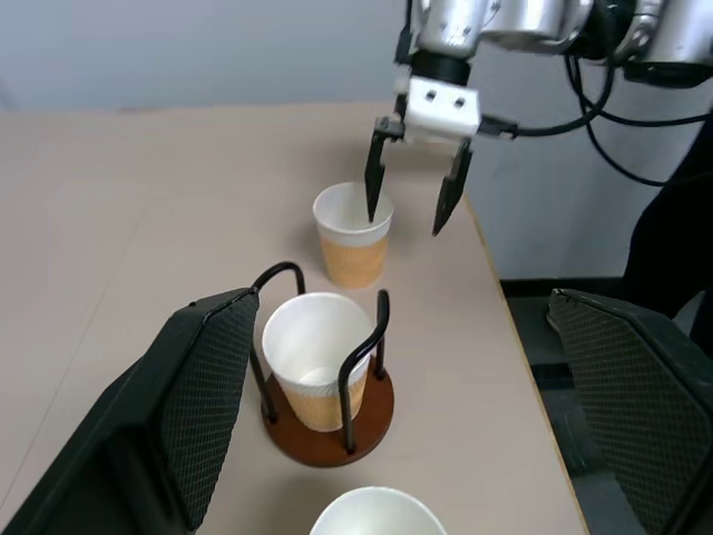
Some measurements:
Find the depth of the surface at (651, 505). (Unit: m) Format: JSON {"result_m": 0.069}
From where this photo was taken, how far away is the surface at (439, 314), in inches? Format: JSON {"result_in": 16.3}
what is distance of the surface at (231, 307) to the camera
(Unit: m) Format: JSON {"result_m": 0.087}
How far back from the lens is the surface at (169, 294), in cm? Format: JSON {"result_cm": 43.0}
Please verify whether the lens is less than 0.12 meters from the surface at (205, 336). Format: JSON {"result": true}
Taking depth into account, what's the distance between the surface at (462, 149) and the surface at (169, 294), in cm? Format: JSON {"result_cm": 30.5}
